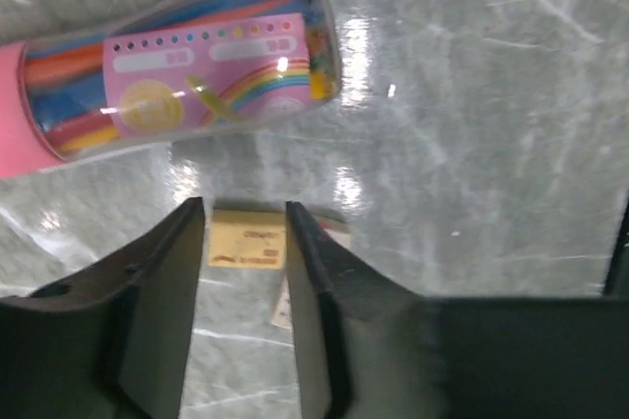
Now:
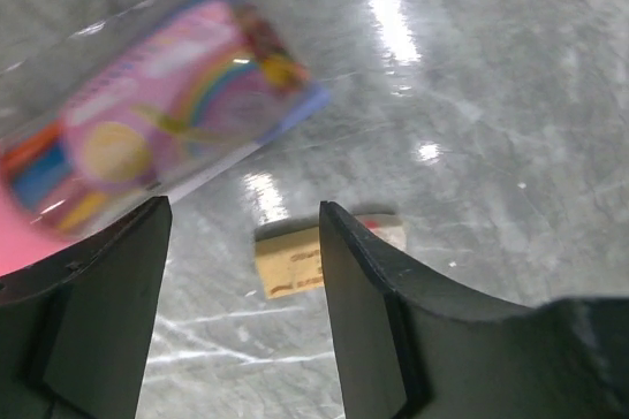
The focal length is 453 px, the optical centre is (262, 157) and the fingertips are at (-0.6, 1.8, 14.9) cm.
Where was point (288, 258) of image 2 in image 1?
[241, 232]
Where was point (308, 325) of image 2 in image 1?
[230, 303]
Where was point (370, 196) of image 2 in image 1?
[330, 200]
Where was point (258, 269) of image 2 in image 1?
[210, 235]
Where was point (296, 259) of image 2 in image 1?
[247, 235]
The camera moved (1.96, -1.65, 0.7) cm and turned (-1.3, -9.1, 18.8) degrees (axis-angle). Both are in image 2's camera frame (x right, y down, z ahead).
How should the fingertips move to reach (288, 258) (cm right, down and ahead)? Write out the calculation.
Same point in image 1: (241, 232)
Lens distortion: small
Without the rotation = (241, 232) rotated by (1.3, 9.1, -18.8) degrees = (336, 213)
Disparity in x = 336 − 288 = 48 px
Pixels from centre = 336 − 262 = 74 px
Depth = (focal length × move right − pixels from centre × move ahead) ÷ disparity = (453 × 1.96 − 74 × 0.7) ÷ 48 = (887.88 − 51.8) ÷ 48 = 836.08 ÷ 48 = 17.4 cm
Right of the camera = (x − centre x) × depth ÷ focal length = (288 − 262) × 17.4 ÷ 453 = 1.0 cm
Down from the camera = (y − centre y) × depth ÷ focal length = (258 − 157) × 17.4 ÷ 453 = 3.9 cm
Offset = (right, down, depth) − fingertips = (1.0, 3.9, 17.4) − (-0.6, 1.8, 14.9) = (1.6, 2.1, 2.5) cm
Would closing now pinch that exact spot? no
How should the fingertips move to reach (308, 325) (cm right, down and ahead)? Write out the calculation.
Same point in image 1: (230, 303)
Lens distortion: small
Without the rotation = (230, 303) rotated by (1.3, 9.1, -18.8) degrees = (348, 284)
Disparity in y = 284 − 325 = -41 px
Pixels from centre = 284 − 157 = 127 px
Depth = (focal length × move down − pixels from centre × move ahead) ÷ disparity = (453 × (-1.65) − 127 × 0.7) ÷ (-41) = (-747.45 − 88.9) ÷ (-41) = -836.35 ÷ (-41) = 20.4 cm
Right of the camera = (x − centre x) × depth ÷ focal length = (308 − 262) × 20.4 ÷ 453 = 2.1 cm
Down from the camera = (y − centre y) × depth ÷ focal length = (325 − 157) × 20.4 ÷ 453 = 7.6 cm
Offset = (right, down, depth) − fingertips = (2.1, 7.6, 20.4) − (-0.6, 1.8, 14.9) = (2.7, 5.8, 5.5) cm
Would closing now pinch that exact spot? no
